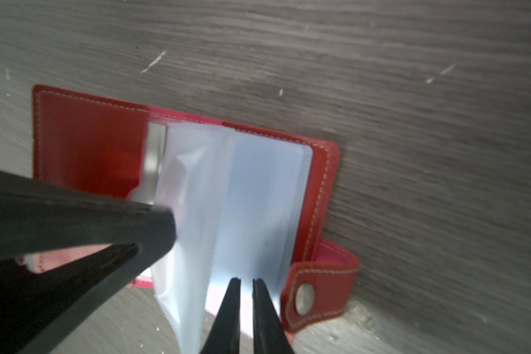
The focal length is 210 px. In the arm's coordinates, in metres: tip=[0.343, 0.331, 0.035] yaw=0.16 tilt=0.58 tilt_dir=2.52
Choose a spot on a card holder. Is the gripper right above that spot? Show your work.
Card holder: pixel (91, 143)
Spot straight below the gripper: (267, 269)
Error right in the image ≈ -0.070 m
Error up in the image ≈ 0.061 m
Image right, in the arm's axes = (cos(yaw), sin(yaw)) = (cos(0.16), sin(0.16)) = (0.987, 0.159)
Image up, in the arm's axes = (-sin(yaw), cos(yaw)) = (-0.159, 0.987)
Move = error right · image right + error up · image up = -0.070 · (0.987, 0.159) + 0.061 · (-0.159, 0.987) = (-0.079, 0.049) m
New position = tip + move = (0.343, 0.331) + (-0.079, 0.049) = (0.264, 0.380) m
Length of the move = √((-0.079)² + 0.049²) = 0.093 m
Lined up (within 0.02 m)? 0.093 ≥ 0.02, so no
